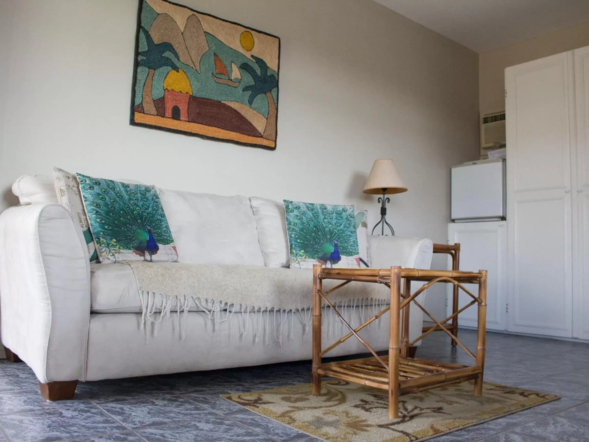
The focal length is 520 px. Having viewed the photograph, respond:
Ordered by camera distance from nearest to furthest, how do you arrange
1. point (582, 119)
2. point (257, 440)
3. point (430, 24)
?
point (257, 440), point (582, 119), point (430, 24)

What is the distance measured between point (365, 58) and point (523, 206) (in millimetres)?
1648

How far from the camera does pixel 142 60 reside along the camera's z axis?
2755mm

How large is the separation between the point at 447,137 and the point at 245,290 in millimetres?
3205

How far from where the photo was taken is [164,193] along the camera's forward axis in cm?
247

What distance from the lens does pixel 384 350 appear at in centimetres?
279

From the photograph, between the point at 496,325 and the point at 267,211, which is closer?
the point at 267,211

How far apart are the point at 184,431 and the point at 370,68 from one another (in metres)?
3.25

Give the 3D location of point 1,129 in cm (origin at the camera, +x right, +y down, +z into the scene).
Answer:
(-134, -42, 237)

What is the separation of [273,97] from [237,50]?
356mm

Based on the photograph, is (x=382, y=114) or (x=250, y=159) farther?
(x=382, y=114)

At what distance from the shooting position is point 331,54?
3711 millimetres

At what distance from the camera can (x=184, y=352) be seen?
185 cm

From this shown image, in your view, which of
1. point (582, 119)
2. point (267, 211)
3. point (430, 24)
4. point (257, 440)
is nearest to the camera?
point (257, 440)

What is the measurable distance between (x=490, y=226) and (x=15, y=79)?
3394 mm

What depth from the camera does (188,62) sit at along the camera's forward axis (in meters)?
2.90

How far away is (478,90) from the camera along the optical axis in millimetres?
4981

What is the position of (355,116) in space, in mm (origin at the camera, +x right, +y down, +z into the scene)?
(454, -778, 3841)

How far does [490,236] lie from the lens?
13.4 feet

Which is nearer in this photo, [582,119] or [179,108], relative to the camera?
[179,108]

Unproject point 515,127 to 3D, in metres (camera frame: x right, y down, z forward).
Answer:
(1.72, -0.73, 4.00)

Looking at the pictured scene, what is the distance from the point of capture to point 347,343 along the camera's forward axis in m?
2.38

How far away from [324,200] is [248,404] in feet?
6.88
